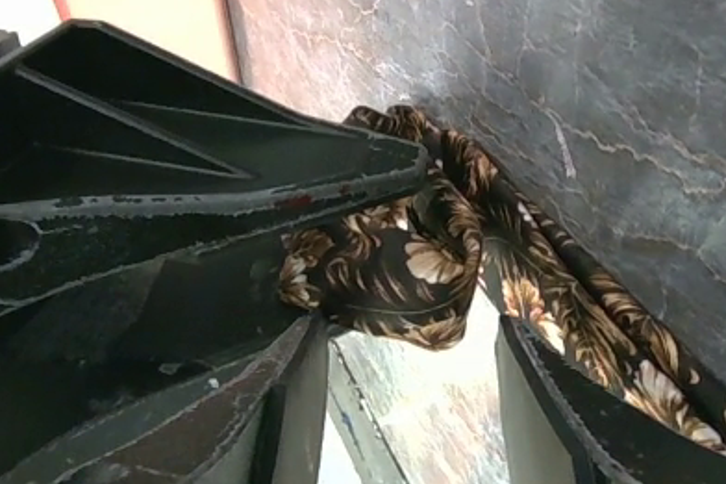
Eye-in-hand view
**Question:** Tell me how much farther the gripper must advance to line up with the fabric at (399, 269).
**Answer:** About 0.8 centimeters along the axis.

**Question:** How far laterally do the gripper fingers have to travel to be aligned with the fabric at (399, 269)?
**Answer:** It comes to 0.3 centimeters to the left.

